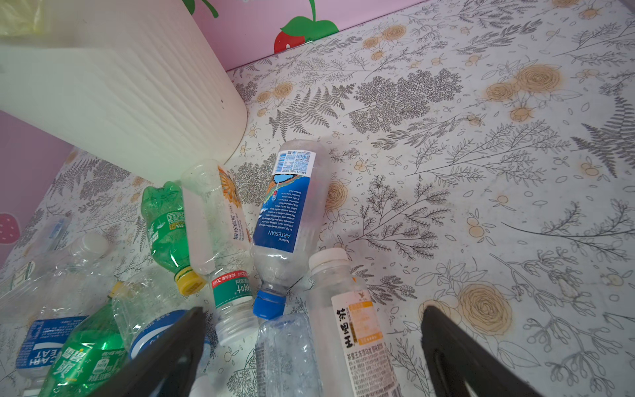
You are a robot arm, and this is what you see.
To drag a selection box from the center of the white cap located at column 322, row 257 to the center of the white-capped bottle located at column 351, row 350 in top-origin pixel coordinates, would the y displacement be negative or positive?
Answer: positive
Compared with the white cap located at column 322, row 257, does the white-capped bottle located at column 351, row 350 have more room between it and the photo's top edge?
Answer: yes
